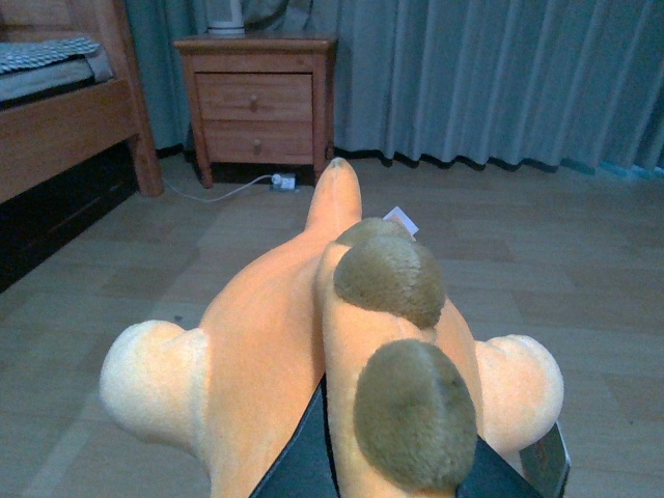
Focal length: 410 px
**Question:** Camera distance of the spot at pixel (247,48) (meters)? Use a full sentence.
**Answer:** The distance from the camera to the spot at pixel (247,48) is 1.304 meters.

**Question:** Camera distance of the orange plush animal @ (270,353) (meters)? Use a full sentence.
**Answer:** The distance from the camera to the orange plush animal @ (270,353) is 0.117 meters.

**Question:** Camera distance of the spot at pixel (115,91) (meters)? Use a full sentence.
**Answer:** The distance from the camera to the spot at pixel (115,91) is 1.211 meters.

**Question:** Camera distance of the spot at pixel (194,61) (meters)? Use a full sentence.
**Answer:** The distance from the camera to the spot at pixel (194,61) is 1.339 meters.

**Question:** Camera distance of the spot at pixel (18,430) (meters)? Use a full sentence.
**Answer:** The distance from the camera to the spot at pixel (18,430) is 0.677 meters.

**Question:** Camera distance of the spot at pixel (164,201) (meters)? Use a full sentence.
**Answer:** The distance from the camera to the spot at pixel (164,201) is 1.400 meters.

